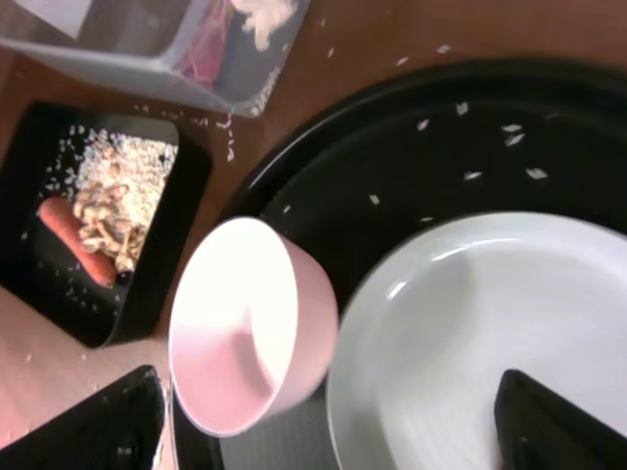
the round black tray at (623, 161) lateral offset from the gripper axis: 15 centimetres to the right
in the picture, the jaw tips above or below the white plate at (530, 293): below
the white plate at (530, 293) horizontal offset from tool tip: 10 centimetres to the right
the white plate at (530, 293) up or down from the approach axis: down
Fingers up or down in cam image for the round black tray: up
